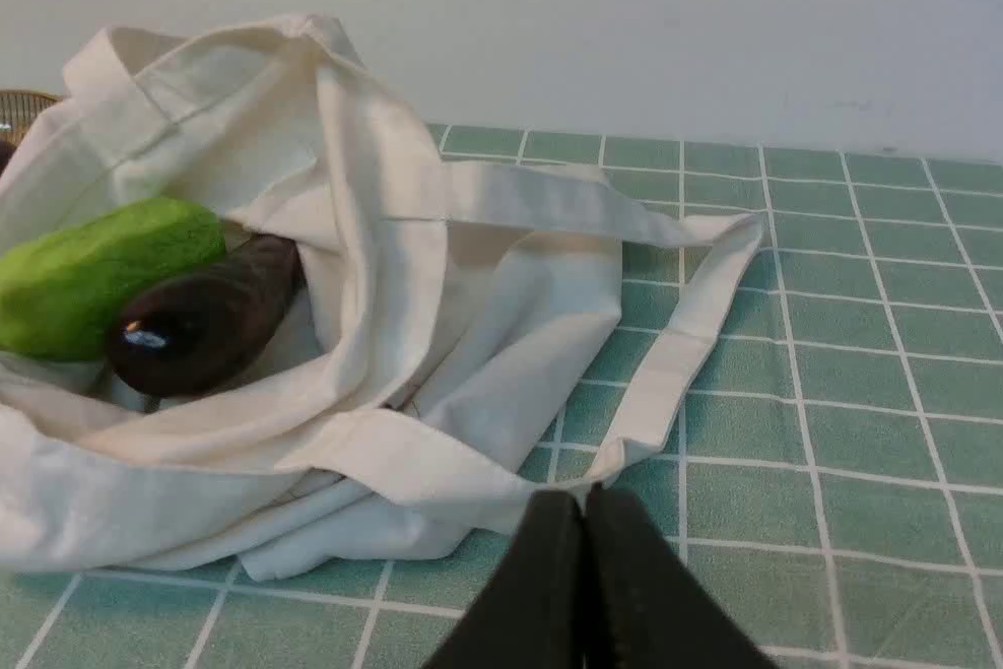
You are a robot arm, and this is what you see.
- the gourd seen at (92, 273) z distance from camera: 0.319 m.
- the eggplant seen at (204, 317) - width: 0.040 m.
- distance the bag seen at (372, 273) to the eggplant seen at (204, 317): 0.058 m.
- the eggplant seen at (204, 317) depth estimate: 0.315 m.
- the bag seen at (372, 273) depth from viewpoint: 0.326 m.
